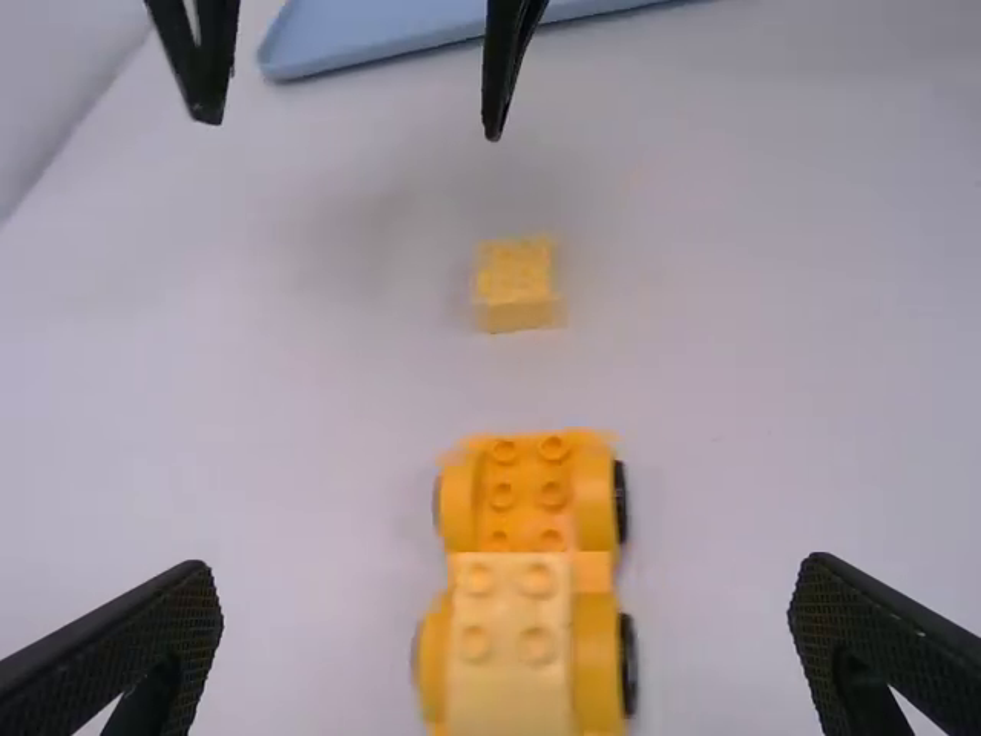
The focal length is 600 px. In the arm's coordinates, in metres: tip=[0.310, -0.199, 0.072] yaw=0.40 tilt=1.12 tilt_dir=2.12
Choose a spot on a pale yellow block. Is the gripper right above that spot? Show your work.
Pale yellow block: at (508, 652)
Going straight down, the gripper lands at: (589, 673)
Gap right in the image ~ -0.019 m
Gap up in the image ~ 0.005 m
Image right, in the arm's axes = (cos(yaw), sin(yaw)) = (cos(0.40), sin(0.40)) = (0.921, 0.389)
Image up, in the arm's axes = (-sin(yaw), cos(yaw)) = (-0.389, 0.921)
Move = gap right * image right + gap up * image up = -0.019 * (0.921, 0.389) + 0.005 * (-0.389, 0.921) = (-0.019, -0.003) m
New position = tip + move = (0.310, -0.199) + (-0.019, -0.003) = (0.291, -0.202) m
Distance to move = sqrt((-0.019)**2 + (-0.003)**2) = 0.019 m
Lined up (within 0.02 m)? 0.019 < 0.02, so yes
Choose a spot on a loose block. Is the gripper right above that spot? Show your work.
Loose block: at (518, 285)
Going straight down, the gripper lands at: (589, 673)
Gap right in the image ~ -0.018 m
Gap up in the image ~ 0.149 m
Image right, in the arm's axes = (cos(yaw), sin(yaw)) = (cos(0.40), sin(0.40)) = (0.921, 0.389)
Image up, in the arm's axes = (-sin(yaw), cos(yaw)) = (-0.389, 0.921)
Move = gap right * image right + gap up * image up = -0.018 * (0.921, 0.389) + 0.149 * (-0.389, 0.921) = (-0.075, 0.130) m
New position = tip + move = (0.310, -0.199) + (-0.075, 0.130) = (0.235, -0.069) m
Distance to move = sqrt((-0.075)**2 + 0.130**2) = 0.150 m
Lined up (within 0.02 m)? 0.150 >= 0.02, so no
